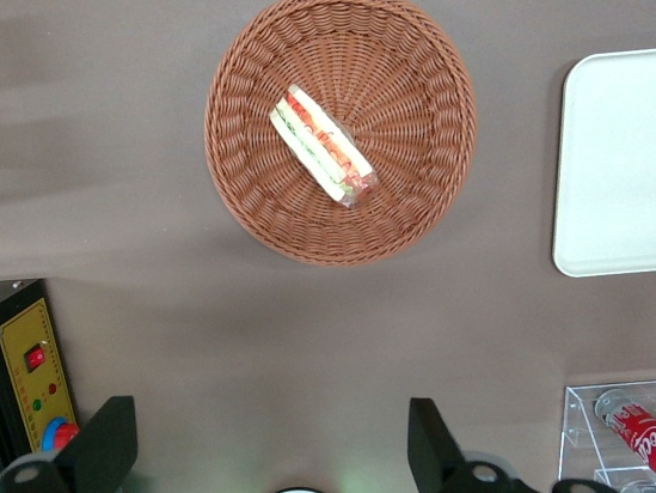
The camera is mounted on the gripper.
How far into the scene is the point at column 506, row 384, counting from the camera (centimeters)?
65.7 cm
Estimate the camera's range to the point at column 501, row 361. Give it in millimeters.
647 mm
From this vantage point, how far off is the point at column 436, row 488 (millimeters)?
115 mm
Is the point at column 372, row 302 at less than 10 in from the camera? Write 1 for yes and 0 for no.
0
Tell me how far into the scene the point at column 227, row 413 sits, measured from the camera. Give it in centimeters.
65.6 cm
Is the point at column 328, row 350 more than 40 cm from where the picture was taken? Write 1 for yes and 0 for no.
1
